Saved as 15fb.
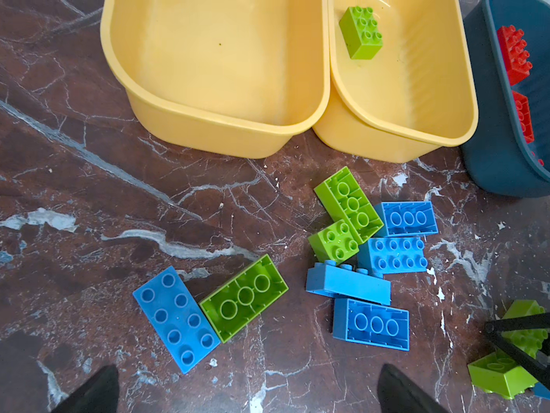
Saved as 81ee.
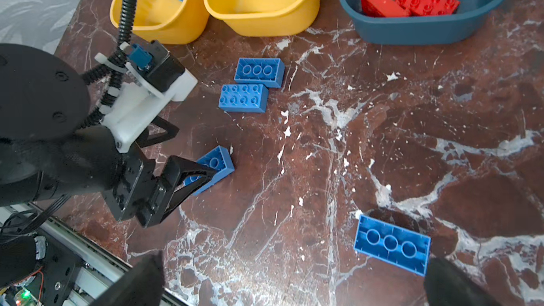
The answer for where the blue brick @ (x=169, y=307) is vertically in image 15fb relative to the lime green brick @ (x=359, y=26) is down.
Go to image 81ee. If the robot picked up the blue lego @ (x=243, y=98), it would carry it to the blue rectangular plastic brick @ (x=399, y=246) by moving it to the right in the frame.
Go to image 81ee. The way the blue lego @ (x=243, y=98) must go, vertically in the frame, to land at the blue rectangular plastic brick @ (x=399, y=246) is down.
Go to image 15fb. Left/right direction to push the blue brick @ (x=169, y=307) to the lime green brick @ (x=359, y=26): right.
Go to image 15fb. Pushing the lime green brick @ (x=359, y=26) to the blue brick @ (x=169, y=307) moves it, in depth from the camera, closer
